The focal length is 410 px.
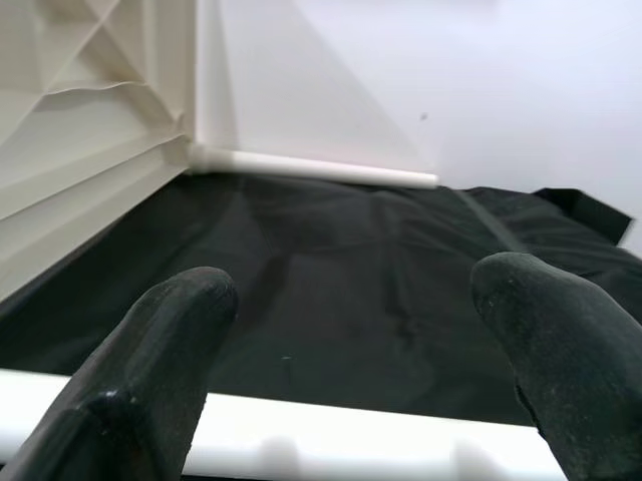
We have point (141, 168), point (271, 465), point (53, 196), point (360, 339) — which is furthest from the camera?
point (141, 168)

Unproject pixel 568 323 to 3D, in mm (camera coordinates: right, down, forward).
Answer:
(43, 15, 69)

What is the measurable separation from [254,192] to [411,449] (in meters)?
0.45

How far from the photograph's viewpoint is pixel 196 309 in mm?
79

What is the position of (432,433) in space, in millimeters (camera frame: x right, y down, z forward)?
(52, 91, 185)

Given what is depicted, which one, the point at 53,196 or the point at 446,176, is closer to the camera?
the point at 53,196

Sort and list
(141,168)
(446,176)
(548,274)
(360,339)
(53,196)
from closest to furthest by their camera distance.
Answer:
(548,274)
(360,339)
(53,196)
(141,168)
(446,176)

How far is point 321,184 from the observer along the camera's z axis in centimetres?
63.1

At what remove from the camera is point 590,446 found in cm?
6.4

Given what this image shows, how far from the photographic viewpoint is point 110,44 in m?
0.37

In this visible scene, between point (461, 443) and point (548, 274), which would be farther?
point (461, 443)

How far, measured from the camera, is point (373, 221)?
481mm

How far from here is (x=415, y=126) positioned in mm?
675

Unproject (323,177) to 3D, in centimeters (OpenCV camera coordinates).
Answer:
(0.6, -9.6, 67.6)

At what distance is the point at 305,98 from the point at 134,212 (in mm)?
342

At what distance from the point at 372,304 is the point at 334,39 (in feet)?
1.59

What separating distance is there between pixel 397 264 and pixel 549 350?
1.000 ft

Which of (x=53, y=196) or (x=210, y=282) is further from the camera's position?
(x=53, y=196)

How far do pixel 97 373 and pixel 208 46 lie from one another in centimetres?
66.8

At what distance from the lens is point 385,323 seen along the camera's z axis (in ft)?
0.93

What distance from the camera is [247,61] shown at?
2.112 feet

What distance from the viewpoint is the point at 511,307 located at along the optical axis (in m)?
0.09
